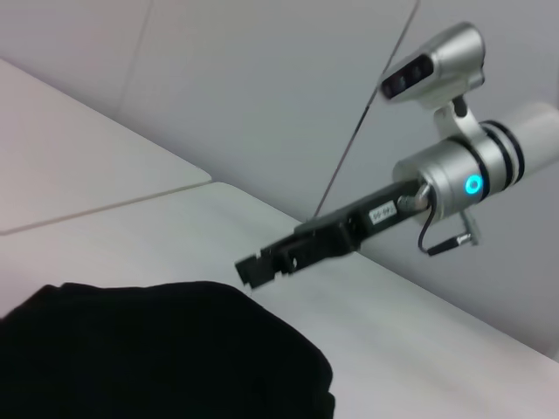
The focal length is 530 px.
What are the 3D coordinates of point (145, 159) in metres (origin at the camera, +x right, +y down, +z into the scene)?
(-0.187, -0.078, 0.780)

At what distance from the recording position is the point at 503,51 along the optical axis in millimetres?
708

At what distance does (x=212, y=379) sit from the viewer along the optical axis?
372mm

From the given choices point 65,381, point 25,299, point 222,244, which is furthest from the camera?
point 222,244

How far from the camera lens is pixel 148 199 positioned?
0.653 m

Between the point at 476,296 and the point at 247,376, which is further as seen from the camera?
the point at 476,296

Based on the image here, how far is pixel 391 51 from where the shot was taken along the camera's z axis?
2.466 feet

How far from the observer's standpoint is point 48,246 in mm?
463

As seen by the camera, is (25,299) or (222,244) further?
(222,244)

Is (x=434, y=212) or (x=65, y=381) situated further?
(x=434, y=212)

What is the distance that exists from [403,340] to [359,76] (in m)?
0.387

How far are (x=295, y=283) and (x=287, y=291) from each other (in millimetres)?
29

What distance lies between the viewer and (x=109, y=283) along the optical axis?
17.75 inches

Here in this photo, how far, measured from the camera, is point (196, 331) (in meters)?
0.415

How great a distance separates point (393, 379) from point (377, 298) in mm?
172

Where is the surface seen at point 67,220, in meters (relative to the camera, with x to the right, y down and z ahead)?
(-0.200, 0.008, 0.520)

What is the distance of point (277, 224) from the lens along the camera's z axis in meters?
0.759

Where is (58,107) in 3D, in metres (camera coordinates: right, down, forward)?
(-0.332, -0.162, 0.828)

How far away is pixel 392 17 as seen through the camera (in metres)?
0.743

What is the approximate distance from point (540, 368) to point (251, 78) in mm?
566

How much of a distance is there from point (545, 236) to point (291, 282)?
37.5 centimetres

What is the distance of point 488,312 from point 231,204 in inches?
15.80

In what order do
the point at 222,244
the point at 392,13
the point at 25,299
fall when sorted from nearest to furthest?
the point at 25,299 < the point at 222,244 < the point at 392,13
